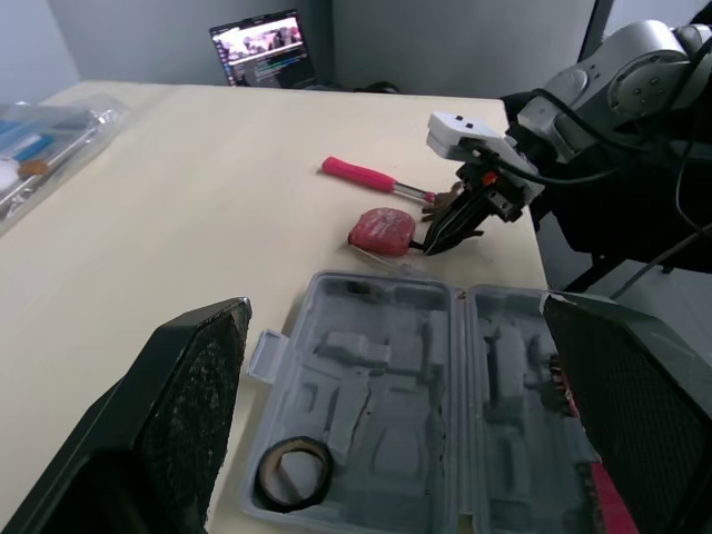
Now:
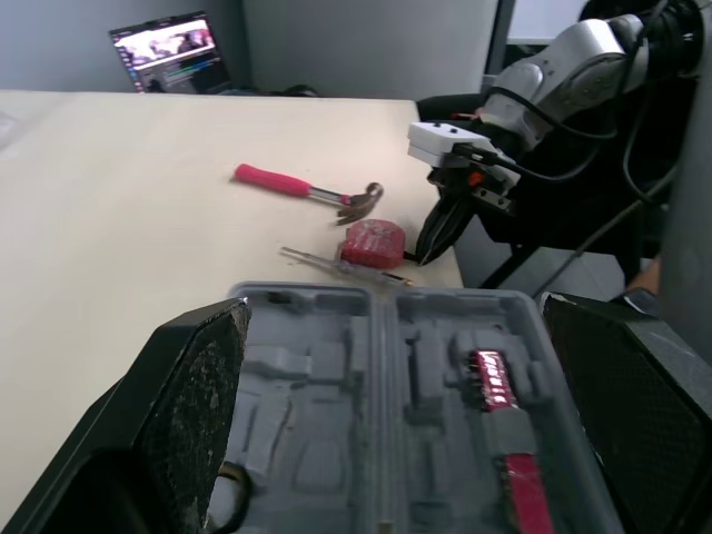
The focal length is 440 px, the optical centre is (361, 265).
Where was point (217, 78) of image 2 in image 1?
[303, 74]
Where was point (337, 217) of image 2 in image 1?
[422, 214]
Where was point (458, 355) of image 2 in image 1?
[539, 357]
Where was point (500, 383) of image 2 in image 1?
hidden
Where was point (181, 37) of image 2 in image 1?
[273, 33]
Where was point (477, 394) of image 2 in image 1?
[560, 397]
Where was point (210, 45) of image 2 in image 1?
[299, 41]
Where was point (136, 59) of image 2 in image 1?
[231, 55]
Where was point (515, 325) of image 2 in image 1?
hidden
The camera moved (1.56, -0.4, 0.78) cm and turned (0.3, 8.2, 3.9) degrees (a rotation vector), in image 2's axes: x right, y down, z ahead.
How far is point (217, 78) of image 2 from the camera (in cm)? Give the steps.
Same point in image 1: (303, 74)
Lens distortion: small
With the camera's turn undone = (303, 74) rotated by (-0.3, -8.2, -3.9) degrees = (224, 77)
Shift in x = 224 − 217 = 7 px, too small to triangulate
Estimated depth ≈ 99.5 cm
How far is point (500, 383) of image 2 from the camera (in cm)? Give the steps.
Same point in image 1: hidden, so can't triangulate
Estimated depth ≈ 28.7 cm
